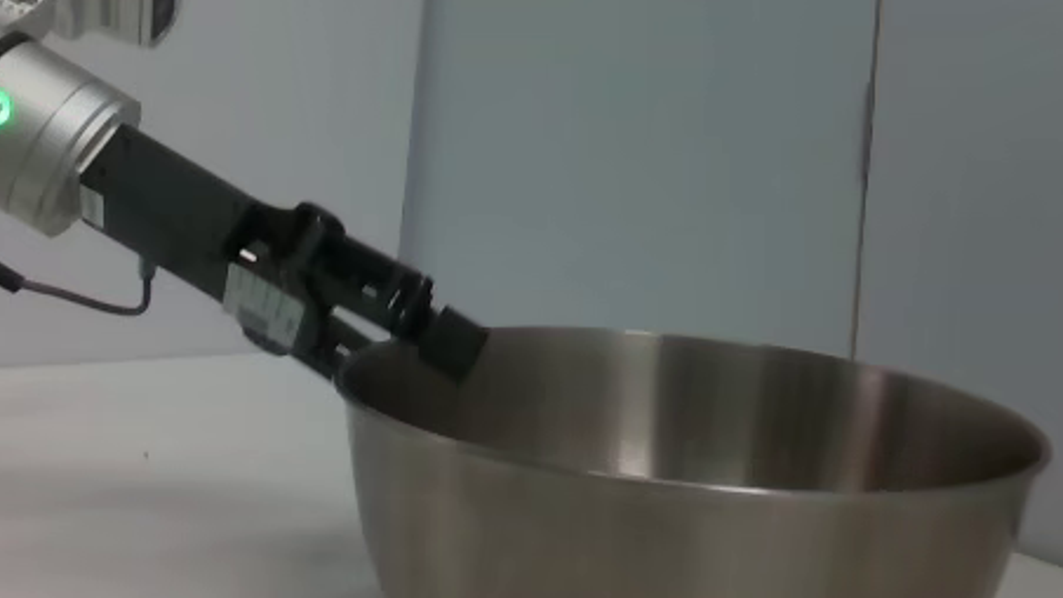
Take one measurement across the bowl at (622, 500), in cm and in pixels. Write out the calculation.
True size ≈ 18.3 cm
Opposite edges: (358, 497), (1026, 497)
Apparent size = 1026 - 358 = 668 px
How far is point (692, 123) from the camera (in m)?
0.78
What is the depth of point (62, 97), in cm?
49.9
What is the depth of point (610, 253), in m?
0.83
